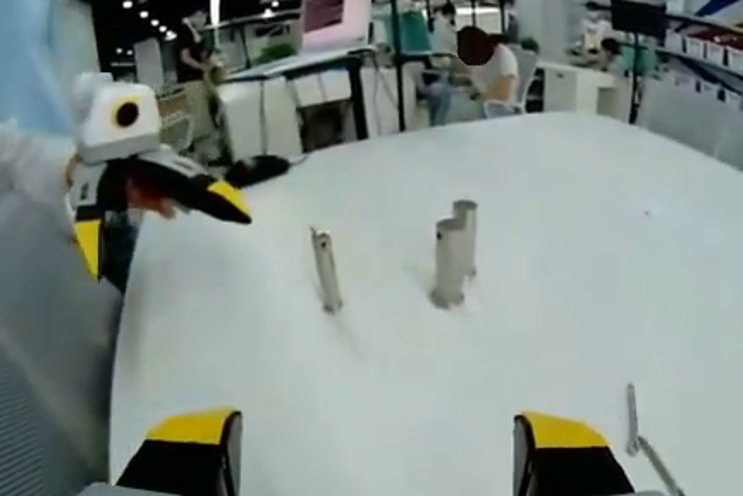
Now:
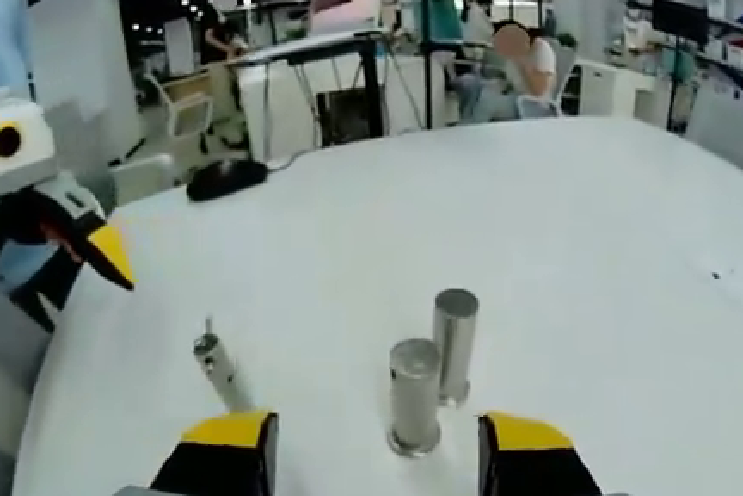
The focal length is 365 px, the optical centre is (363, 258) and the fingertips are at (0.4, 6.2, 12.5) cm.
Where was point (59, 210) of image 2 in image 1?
[169, 173]
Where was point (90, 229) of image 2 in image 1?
[206, 184]
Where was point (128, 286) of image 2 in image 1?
[247, 221]
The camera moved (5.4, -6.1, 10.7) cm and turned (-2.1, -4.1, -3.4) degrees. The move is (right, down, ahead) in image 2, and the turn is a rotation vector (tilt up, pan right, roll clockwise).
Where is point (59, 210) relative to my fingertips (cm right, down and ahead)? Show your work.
Same point in image 1: (169, 173)
Lens distortion: too large to triangulate
Depth by eye ~ 18.3 cm
Right of the camera ~ -20.8 cm
Down from the camera ~ -3.2 cm
Offset = (right, down, depth) - fingertips = (-20.8, -3.2, 18.3) - (0.4, 6.2, 12.5) = (-21.2, -9.4, 5.8) cm
Between the fingers? no
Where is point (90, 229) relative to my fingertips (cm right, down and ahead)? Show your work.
Same point in image 1: (206, 184)
Lens distortion: too large to triangulate
Depth by eye ~ 18.1 cm
Right of the camera ~ -17.1 cm
Down from the camera ~ -1.8 cm
Offset = (right, down, depth) - fingertips = (-17.1, -1.8, 18.1) - (0.4, 6.2, 12.5) = (-17.5, -8.0, 5.6) cm
Between the fingers? no
